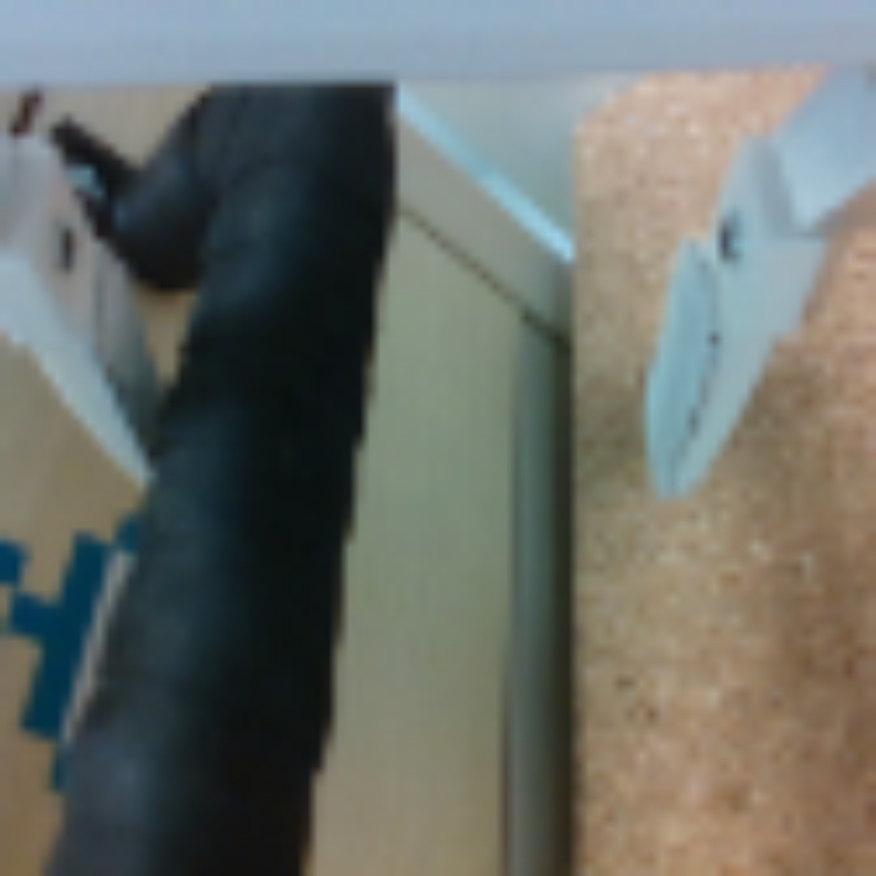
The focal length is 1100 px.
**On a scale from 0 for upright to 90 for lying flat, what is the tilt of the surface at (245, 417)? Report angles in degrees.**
41

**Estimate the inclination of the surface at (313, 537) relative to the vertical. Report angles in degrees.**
3

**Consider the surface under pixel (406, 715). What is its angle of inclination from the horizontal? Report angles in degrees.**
89

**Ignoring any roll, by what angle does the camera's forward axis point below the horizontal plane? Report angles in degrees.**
36

